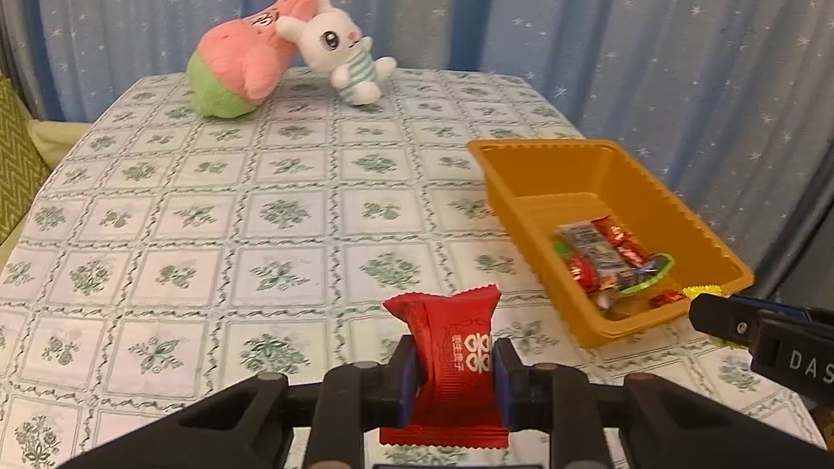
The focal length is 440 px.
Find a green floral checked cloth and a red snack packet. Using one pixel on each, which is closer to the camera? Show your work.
Green floral checked cloth: at (235, 221), depth ≈ 39.4 cm
Red snack packet: at (455, 355), depth ≈ 13.4 cm
Comparison: 13.4 < 39.4
Closer: red snack packet
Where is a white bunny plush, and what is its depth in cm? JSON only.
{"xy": [343, 45], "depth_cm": 56.0}
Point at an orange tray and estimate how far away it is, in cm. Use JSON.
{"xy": [640, 198], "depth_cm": 48.0}
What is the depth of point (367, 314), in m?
0.341
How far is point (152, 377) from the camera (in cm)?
25.3
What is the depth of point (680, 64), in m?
0.820
